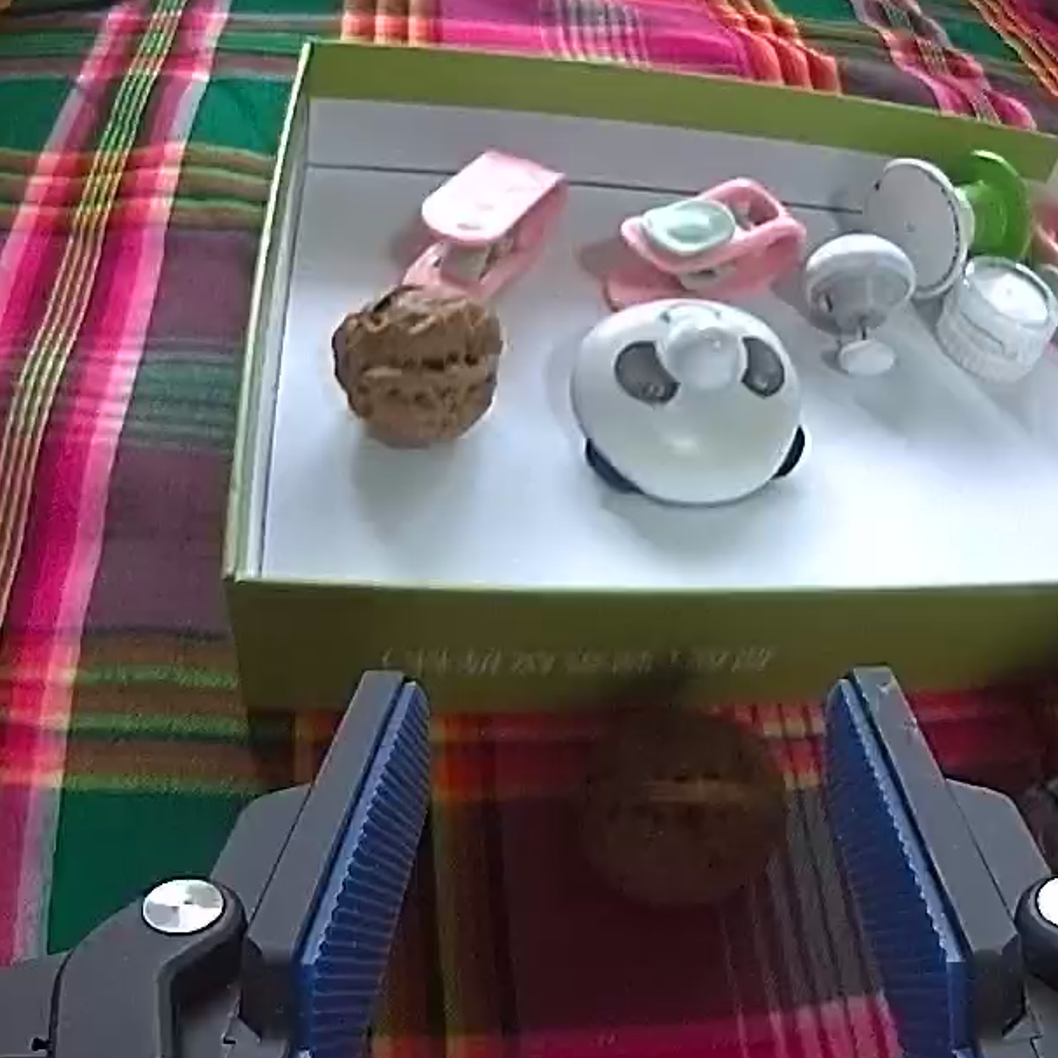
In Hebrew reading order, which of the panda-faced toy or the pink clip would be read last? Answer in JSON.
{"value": "the pink clip"}
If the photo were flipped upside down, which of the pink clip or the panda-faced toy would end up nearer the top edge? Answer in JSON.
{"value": "the panda-faced toy"}
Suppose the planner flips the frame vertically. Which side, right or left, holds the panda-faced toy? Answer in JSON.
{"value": "right"}
